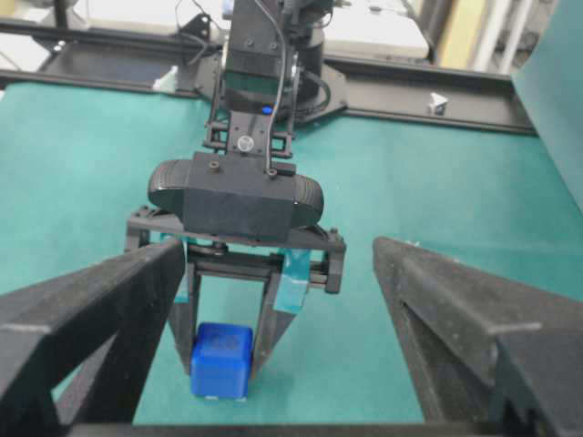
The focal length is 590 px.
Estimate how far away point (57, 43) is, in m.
0.757
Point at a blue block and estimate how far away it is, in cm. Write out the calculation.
Position in the image: (221, 354)
Endpoints: (218, 397), (224, 324)
Apparent size = √((224 − 218)² + (397 − 324)²) = 73 px
Physical size ≈ 4.5 cm
Distance = focal length × physical size / apparent size = 590 × 4.5 / 73 = 36.4 cm
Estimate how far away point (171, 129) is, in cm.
64.5
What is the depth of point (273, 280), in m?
0.322
